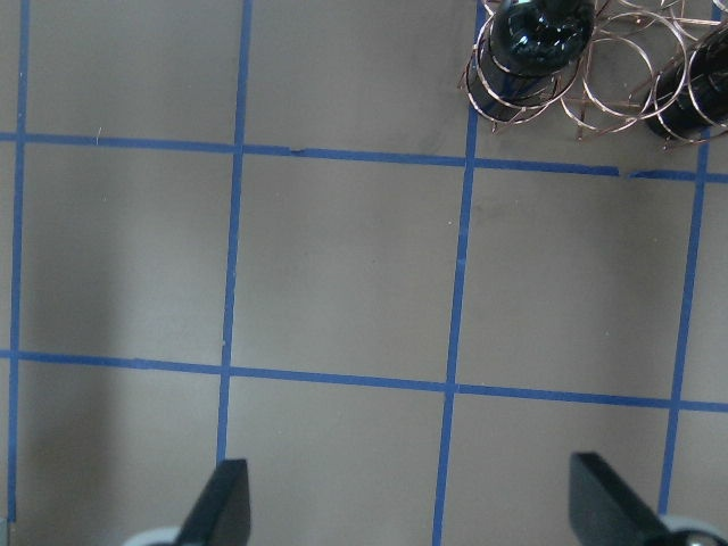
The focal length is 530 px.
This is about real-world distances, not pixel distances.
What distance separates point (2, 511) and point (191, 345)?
30.0 centimetres

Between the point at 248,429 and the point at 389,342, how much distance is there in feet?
0.599

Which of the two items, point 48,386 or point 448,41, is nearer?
point 448,41

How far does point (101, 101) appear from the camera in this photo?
56.0 cm

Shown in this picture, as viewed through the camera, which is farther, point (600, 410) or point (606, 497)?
point (600, 410)

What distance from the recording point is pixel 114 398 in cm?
58.2

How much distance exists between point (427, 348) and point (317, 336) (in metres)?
0.118

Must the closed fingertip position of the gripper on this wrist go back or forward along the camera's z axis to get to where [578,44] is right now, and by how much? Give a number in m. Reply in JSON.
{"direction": "forward", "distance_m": 0.219}

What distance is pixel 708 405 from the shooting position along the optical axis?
1.814 ft

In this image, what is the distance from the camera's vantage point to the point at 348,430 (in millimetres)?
572

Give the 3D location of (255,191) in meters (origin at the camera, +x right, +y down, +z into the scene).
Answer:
(-0.123, -0.083, 0.559)

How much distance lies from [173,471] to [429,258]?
369 millimetres

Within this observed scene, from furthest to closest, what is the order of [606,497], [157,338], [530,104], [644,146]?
[157,338], [644,146], [530,104], [606,497]

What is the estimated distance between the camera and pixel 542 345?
1.826 feet

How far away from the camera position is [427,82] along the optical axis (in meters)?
0.544

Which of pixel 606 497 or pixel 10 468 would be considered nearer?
pixel 606 497

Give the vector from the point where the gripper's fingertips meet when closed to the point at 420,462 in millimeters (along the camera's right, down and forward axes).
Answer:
(43, 150, 411)

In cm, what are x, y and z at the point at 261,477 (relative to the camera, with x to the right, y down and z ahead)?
(-12.1, 22.9, 58.0)

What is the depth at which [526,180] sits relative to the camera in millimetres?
546

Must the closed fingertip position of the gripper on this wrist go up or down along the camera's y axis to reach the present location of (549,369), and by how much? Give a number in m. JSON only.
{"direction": "down", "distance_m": 0.046}

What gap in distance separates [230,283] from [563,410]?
0.382 m

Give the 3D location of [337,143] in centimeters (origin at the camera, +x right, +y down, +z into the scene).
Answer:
(-3.5, -13.2, 55.2)

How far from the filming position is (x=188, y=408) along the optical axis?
1.898 feet

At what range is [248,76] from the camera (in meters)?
0.552

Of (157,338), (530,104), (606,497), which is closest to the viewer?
(606,497)

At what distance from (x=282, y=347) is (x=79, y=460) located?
0.267 meters

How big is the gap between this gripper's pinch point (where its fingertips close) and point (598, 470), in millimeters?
55
